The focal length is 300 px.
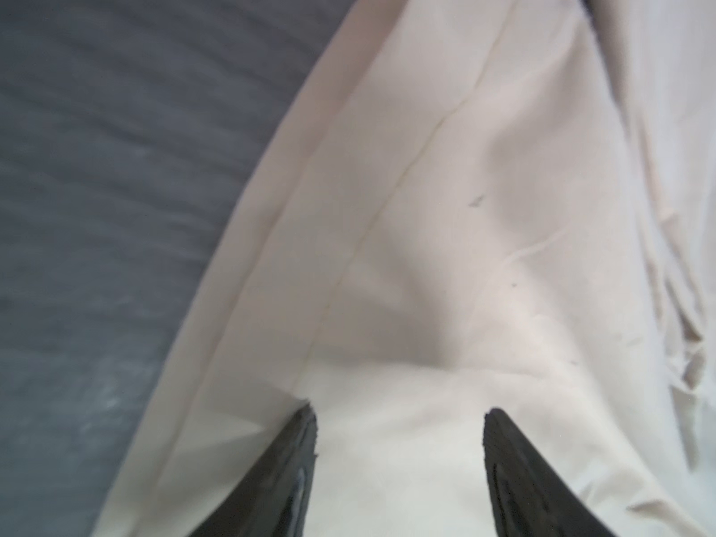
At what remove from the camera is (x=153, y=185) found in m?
0.075

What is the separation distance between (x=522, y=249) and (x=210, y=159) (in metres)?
0.092

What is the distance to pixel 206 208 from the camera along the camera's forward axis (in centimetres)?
7.9

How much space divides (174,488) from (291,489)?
0.117 feet

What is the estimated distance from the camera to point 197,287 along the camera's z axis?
0.271 feet

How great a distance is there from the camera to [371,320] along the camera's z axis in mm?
100

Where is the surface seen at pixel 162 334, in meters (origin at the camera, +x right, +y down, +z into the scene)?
(-0.048, 0.015, 0.083)

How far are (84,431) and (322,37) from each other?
0.355 feet

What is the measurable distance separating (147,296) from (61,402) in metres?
0.029

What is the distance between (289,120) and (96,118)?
0.127ft

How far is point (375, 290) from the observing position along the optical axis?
0.097 metres

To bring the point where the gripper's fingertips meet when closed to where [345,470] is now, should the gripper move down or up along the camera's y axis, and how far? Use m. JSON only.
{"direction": "down", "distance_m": 0.020}

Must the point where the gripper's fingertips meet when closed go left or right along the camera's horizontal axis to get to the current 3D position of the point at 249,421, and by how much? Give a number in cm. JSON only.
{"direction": "left", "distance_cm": 4.3}

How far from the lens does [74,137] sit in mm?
69

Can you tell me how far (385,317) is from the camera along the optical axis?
0.331ft

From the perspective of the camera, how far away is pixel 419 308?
102 mm

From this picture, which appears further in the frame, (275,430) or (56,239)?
(275,430)

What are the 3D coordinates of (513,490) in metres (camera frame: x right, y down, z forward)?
(0.038, 0.051, 0.071)

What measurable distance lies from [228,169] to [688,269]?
0.189m

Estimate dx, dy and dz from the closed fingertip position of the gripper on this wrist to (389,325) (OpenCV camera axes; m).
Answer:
(0.000, -0.030, 0.007)

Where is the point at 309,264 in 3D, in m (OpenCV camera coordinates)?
(-0.013, -0.001, 0.090)

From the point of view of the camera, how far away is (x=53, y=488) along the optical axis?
0.085 m

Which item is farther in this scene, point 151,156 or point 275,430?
point 275,430

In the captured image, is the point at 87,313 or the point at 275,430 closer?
the point at 87,313

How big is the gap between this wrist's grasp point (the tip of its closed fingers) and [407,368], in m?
0.020
